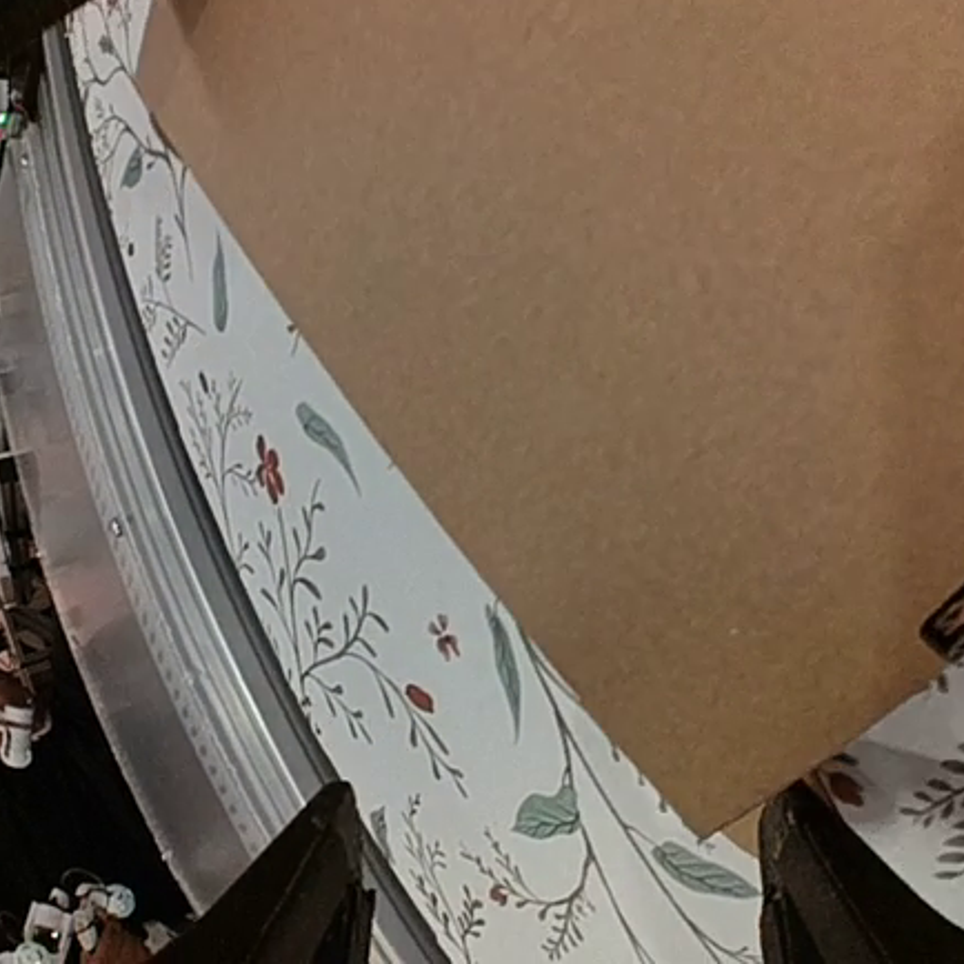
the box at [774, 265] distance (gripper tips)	8 cm.
